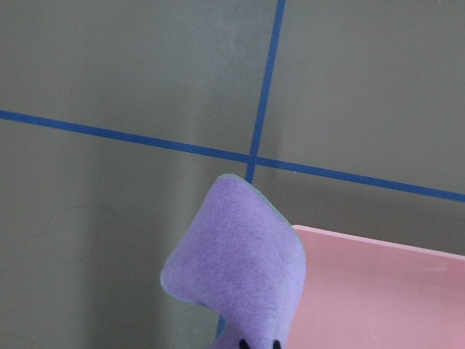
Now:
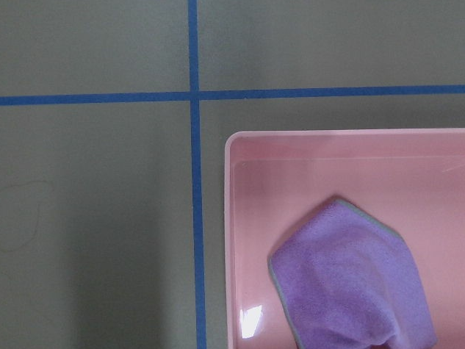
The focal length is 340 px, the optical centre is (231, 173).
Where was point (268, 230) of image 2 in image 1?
hidden
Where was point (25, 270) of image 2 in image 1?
[76, 282]
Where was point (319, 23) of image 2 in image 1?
[375, 118]
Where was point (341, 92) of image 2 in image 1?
[379, 183]
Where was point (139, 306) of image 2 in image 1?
[167, 333]
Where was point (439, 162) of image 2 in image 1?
[449, 263]
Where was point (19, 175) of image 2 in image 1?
[86, 198]
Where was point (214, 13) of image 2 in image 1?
[285, 90]
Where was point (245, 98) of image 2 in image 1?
[296, 171]
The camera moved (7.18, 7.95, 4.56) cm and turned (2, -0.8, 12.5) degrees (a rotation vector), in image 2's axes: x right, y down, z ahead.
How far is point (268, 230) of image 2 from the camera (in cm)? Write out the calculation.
Match in image 1: hidden, so can't triangulate
Depth ≈ 37.1 cm
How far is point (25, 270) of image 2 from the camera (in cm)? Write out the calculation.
Match in image 1: (76, 282)
Lens distortion: small
Corrected for the turn = (76, 282) rotated by (-2, 0.8, -12.5) degrees = (108, 325)
Disparity in x = 108 - 25 = 83 px
Pixels from centre = 108 - 231 = -123 px
Depth = (focal length × move right - pixels from centre × move ahead) / disparity = (340 × 7.18 - (-123) × 4.56) / 83 = (2441.2 - (-560.88)) / 83 = 3002.08 / 83 = 36.2 cm
